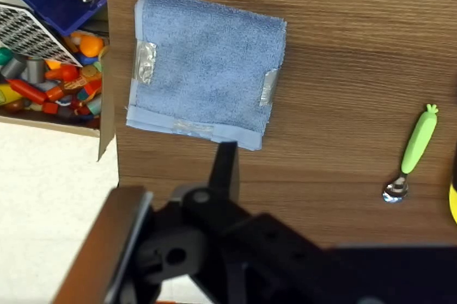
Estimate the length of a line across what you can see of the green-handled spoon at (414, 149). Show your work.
Real size ≈ 15.1 cm
Endpoints: (389, 203), (436, 105)
Size in pixels = √((436 − 389)² + (203 − 105)²) = 109 px
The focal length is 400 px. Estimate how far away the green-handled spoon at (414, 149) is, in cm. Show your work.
Depth = focal length × real size / size in pixels = 400 × 15.1 / 109 = 55.4 cm
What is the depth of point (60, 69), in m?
1.06
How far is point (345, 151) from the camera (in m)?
0.53
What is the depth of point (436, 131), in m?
0.52
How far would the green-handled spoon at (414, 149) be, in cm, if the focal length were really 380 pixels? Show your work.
Depth = focal length × real size / size in pixels = 380 × 15.1 / 109 = 52.6 cm
